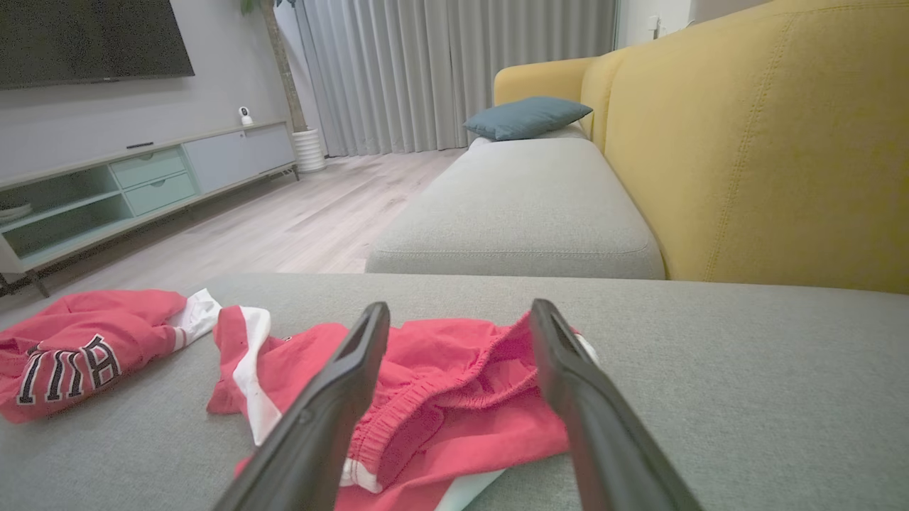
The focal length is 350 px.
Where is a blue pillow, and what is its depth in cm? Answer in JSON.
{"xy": [522, 119], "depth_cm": 155.5}
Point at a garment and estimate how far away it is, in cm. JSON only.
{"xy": [459, 421], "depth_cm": 24.0}
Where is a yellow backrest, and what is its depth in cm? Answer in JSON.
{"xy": [749, 123], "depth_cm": 41.3}
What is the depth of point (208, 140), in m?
2.220
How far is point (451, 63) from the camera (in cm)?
334.4
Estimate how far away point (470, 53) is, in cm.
326.9
